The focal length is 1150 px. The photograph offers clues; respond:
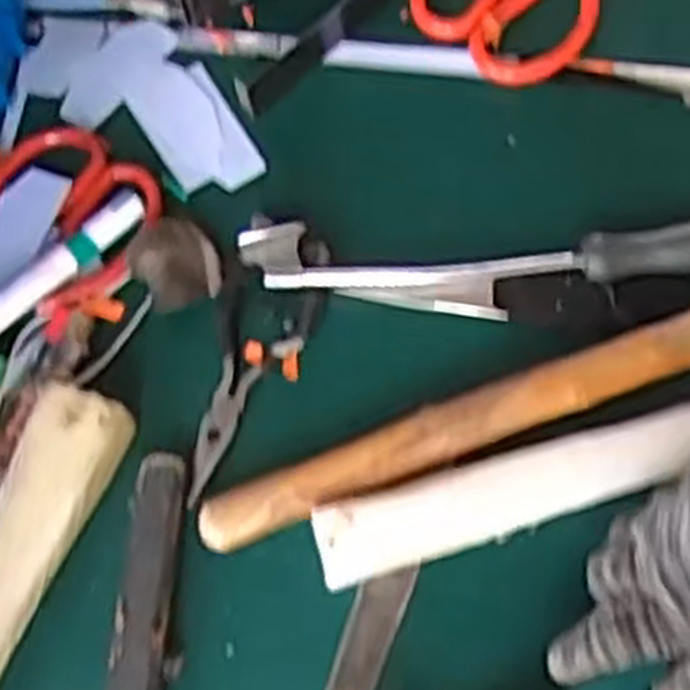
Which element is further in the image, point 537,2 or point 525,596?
point 537,2

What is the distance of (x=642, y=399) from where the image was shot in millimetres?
505

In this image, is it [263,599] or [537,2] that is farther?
[537,2]

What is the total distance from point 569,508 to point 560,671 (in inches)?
2.69

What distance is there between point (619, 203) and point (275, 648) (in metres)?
0.268

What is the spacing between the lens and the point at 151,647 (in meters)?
0.493

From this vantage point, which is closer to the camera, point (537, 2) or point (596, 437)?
point (596, 437)

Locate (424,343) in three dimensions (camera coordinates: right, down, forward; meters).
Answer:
(0.037, -0.001, 0.536)

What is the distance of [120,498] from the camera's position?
52.8 centimetres

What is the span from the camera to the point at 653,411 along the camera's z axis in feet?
1.655

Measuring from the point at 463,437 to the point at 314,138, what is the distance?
0.175m

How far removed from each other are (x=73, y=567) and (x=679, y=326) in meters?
0.289

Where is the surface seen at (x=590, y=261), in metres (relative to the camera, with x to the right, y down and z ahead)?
(0.114, -0.039, 0.528)

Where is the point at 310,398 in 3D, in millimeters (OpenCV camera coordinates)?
(-16, 24, 534)

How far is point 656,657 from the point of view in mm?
444

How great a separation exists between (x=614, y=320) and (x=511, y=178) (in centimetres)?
9.4

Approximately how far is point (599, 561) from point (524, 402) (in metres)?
0.077

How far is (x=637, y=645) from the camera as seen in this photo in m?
0.445

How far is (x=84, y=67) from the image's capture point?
0.596m

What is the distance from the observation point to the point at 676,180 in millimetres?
562

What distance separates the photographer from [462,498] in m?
0.500
